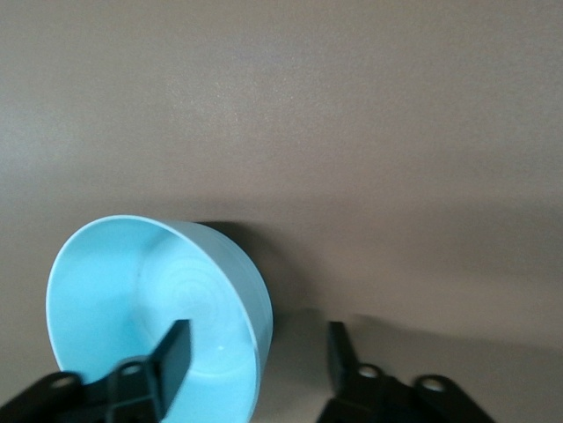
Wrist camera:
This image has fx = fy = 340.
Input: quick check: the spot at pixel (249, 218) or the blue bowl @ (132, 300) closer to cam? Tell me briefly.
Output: The spot at pixel (249, 218) is closest.
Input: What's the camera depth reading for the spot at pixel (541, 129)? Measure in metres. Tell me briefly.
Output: 0.130 m.
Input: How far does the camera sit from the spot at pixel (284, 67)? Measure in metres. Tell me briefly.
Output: Approximately 0.160 m.
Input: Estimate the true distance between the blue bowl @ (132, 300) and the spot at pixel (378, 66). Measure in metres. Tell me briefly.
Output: 0.188 m
